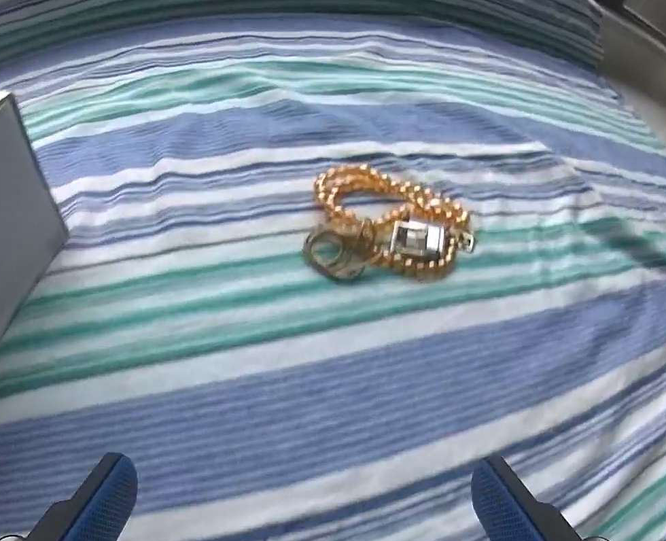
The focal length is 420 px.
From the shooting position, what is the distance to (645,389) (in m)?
0.217

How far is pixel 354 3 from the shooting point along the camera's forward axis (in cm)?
43.8

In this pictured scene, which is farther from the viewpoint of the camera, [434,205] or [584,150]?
[584,150]

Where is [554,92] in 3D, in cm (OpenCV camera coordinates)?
(27.4, -23.2, 43.6)

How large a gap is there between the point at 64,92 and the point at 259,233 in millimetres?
239

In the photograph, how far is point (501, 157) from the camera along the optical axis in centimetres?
31.2

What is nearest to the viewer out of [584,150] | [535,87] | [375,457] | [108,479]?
[108,479]

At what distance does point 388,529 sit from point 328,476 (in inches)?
1.40

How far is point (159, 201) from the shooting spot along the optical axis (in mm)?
226

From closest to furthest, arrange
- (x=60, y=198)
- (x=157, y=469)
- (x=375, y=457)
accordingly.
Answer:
(x=157, y=469) → (x=375, y=457) → (x=60, y=198)

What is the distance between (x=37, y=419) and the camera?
5.72 inches

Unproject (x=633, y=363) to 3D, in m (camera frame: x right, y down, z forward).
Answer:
(0.206, 0.053, 0.225)

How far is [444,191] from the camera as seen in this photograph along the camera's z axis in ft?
0.894

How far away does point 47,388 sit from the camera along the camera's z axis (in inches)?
6.09

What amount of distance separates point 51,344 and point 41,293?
0.104 feet

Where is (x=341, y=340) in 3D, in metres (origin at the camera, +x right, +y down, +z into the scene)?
(0.004, 0.033, 0.197)

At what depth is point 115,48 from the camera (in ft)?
1.090

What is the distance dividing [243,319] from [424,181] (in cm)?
15.4

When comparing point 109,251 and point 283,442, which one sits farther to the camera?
point 109,251

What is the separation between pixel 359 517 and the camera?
0.496 feet

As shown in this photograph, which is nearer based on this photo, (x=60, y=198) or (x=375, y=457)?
(x=375, y=457)

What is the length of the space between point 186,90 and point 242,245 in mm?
166

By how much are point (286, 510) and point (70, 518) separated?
0.104 metres
